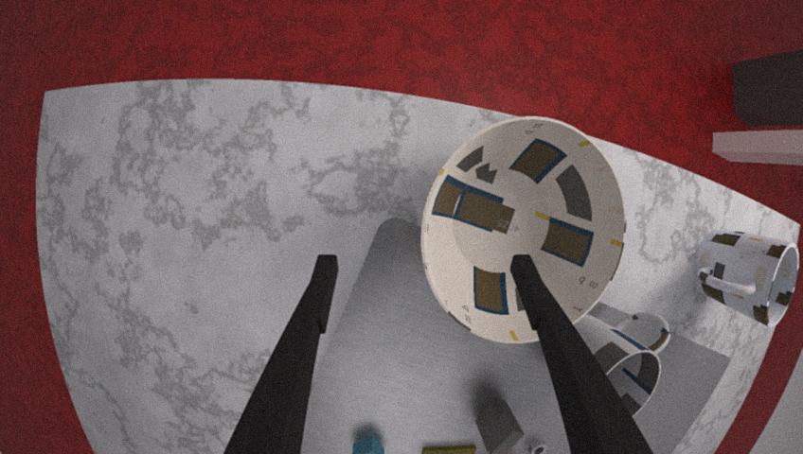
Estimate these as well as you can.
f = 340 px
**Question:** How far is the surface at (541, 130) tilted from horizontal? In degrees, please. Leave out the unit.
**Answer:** 72

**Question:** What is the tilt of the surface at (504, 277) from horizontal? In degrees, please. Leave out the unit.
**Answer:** 51

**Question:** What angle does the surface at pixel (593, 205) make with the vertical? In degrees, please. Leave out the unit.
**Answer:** 25

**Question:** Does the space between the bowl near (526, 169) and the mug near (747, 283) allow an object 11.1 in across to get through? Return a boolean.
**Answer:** false

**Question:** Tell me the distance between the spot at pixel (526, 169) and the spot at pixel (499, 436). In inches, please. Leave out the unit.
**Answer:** 9.3

